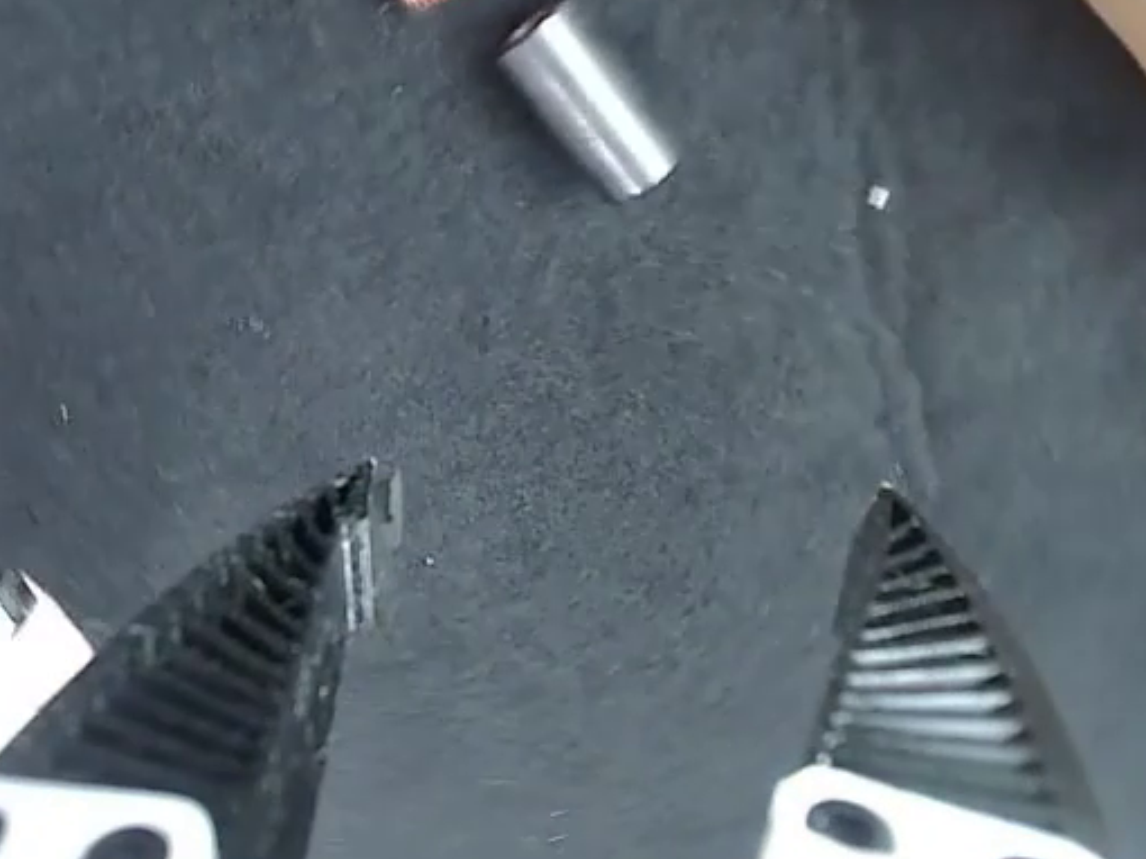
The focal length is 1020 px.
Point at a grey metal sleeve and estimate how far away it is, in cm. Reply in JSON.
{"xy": [589, 104], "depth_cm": 19.3}
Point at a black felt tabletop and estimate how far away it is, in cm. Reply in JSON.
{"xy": [64, 151], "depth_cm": 20.1}
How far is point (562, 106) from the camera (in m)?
0.195
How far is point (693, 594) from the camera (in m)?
0.253
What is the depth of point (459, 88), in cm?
19.8
